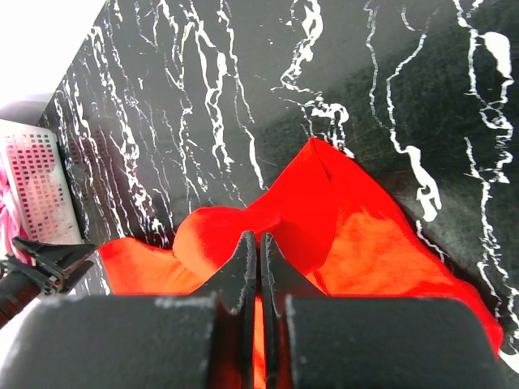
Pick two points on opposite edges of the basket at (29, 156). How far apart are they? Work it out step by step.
Real size ~ 10.4 cm
Edge pixels: (12, 188), (64, 175)
Apparent size = sqrt((64 - 12)**2 + (188 - 175)**2) = 54 px
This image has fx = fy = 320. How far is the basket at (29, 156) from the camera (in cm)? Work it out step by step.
Depth = focal length * real size / apparent size = 320 * 10.4 / 54 = 61.6 cm
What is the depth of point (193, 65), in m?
0.340
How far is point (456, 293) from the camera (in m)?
0.195
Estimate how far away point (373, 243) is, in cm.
23.7
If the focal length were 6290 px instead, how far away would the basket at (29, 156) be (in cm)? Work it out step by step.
Depth = focal length * real size / apparent size = 6290 * 10.4 / 54 = 1211.4 cm
